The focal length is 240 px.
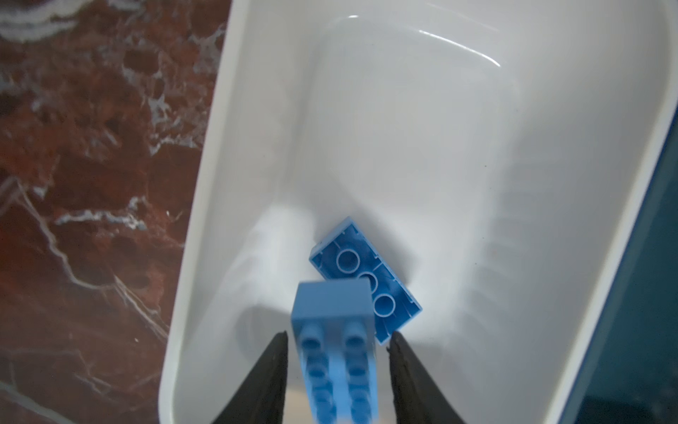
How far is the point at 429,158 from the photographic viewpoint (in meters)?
0.148

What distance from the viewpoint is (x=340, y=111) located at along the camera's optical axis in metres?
0.143

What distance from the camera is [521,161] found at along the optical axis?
139 mm

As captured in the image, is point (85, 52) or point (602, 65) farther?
point (85, 52)

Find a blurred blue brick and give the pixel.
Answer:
(330,305)

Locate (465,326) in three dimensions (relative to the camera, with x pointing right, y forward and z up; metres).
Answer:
(0.080, 0.146, -0.067)

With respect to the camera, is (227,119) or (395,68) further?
(395,68)

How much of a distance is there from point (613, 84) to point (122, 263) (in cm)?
27.7

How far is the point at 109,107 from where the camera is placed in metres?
0.142

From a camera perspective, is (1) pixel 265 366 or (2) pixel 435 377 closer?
(1) pixel 265 366

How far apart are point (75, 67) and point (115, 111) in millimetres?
31

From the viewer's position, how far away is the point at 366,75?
0.462ft

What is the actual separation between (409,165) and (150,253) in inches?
6.85

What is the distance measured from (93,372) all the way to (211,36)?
22.0 cm

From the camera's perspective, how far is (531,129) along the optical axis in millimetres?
136

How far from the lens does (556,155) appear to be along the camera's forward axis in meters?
0.121

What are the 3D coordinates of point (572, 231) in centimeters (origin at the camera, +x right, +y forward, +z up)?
(10.7, 10.7, -0.9)

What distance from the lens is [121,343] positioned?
6.26 inches
